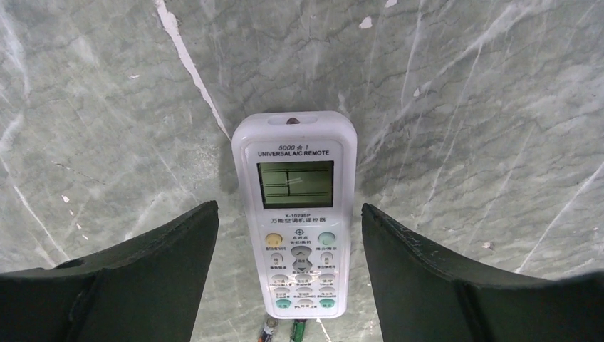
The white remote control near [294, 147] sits 0.041 metres from the gripper's fingertips.
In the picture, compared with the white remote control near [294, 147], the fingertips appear lower.
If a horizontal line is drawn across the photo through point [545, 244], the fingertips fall above it.
